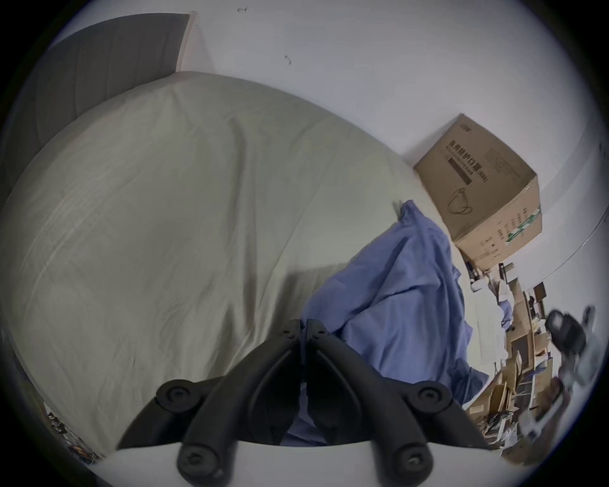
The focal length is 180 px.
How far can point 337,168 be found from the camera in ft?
1.297

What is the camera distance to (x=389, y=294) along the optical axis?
23.8 centimetres

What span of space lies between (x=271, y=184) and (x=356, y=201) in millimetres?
178

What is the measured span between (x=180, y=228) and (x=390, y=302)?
0.286 meters

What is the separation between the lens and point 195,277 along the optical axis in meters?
0.156

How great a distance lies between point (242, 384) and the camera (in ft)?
0.166

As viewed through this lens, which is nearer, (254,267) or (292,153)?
(254,267)

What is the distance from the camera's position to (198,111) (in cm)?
30.5

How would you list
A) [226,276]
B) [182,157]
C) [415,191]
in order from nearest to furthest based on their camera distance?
[226,276]
[182,157]
[415,191]

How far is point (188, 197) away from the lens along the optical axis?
19.4 centimetres

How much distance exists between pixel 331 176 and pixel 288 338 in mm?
340

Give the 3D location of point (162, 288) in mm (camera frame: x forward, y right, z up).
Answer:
(135, -137, -42)

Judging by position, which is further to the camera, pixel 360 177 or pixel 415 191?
pixel 415 191

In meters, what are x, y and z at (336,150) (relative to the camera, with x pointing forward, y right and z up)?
(0.455, 0.088, 0.263)

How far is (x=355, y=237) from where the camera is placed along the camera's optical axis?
28.9cm

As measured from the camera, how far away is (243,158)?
27.3 cm

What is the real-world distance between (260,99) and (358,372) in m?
0.716

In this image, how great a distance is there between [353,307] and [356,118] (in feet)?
3.158

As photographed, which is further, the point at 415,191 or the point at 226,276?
the point at 415,191

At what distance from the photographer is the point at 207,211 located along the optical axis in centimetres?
19.8

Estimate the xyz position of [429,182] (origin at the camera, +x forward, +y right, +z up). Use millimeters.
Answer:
(799, 681, 339)

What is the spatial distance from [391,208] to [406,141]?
2.468 ft

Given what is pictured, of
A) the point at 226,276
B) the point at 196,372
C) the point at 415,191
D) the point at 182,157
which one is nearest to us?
the point at 196,372
